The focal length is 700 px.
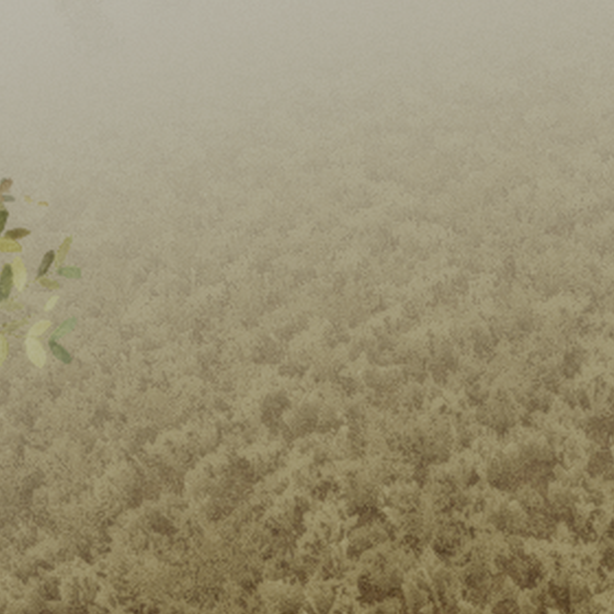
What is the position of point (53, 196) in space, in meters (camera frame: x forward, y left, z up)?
(15.03, 5.50, 2.47)

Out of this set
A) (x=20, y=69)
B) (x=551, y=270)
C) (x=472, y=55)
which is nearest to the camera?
(x=551, y=270)

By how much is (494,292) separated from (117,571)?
5.57 meters

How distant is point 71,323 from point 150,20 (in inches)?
1242

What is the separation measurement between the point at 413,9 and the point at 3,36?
2163 cm

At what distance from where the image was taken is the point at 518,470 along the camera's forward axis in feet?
23.7

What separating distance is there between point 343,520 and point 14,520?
375 cm

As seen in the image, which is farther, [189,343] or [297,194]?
[297,194]

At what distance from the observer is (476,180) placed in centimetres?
1133

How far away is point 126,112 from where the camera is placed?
19.3 metres

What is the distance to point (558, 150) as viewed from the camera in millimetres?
12200

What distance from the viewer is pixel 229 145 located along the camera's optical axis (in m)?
15.0

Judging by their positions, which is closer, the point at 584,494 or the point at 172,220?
the point at 584,494

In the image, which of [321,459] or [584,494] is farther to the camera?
[321,459]

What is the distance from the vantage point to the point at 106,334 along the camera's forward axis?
387 inches

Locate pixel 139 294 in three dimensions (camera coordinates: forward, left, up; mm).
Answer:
(10809, 2575, 248)

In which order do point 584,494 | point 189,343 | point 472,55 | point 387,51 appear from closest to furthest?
point 584,494 < point 189,343 < point 472,55 < point 387,51

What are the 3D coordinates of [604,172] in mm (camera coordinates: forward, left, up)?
(11279, -4857, 2258)

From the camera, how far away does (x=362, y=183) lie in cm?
1236

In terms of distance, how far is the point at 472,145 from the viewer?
13.6 metres

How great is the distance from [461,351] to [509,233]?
226cm

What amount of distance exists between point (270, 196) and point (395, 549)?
297 inches

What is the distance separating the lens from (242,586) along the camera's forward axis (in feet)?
21.9
